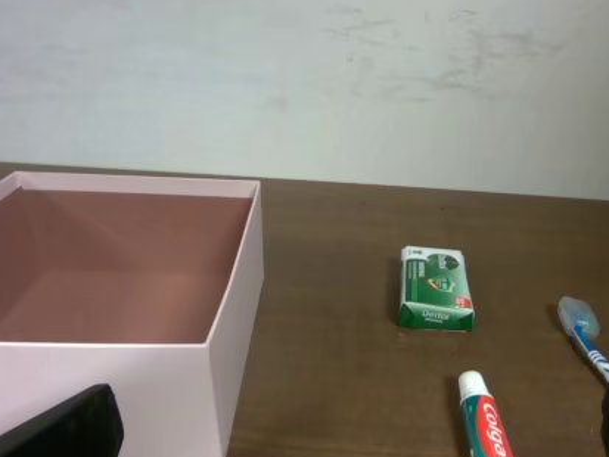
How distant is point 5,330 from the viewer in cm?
37.0

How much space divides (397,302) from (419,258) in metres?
0.044

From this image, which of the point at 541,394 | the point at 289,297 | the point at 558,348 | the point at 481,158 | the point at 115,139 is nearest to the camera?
the point at 541,394

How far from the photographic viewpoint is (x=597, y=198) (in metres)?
0.603

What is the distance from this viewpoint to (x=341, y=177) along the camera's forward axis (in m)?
0.628

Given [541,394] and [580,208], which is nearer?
[541,394]

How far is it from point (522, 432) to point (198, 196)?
28.7cm

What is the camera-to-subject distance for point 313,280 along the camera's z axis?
429 millimetres

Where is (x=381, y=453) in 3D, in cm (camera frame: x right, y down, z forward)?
(4.5, 13.1, 27.3)

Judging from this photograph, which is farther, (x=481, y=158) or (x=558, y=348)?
(x=481, y=158)

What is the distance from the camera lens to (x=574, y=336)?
355 millimetres

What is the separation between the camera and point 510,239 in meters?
0.500

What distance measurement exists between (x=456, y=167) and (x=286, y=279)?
0.988ft

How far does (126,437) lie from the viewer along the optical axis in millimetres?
249

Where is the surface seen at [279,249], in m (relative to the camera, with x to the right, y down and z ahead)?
(-0.023, 0.021, 0.476)

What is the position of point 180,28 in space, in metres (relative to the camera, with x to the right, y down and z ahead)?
(-0.140, -0.228, 0.563)

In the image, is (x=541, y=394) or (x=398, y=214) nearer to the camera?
(x=541, y=394)

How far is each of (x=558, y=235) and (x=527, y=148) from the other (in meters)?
0.130

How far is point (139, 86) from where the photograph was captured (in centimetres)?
60.0

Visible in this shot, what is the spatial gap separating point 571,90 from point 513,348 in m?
0.361

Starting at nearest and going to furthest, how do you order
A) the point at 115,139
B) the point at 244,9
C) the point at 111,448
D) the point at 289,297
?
the point at 111,448
the point at 289,297
the point at 244,9
the point at 115,139

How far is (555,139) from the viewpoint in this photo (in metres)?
0.574

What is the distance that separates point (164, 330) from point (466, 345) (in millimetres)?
229
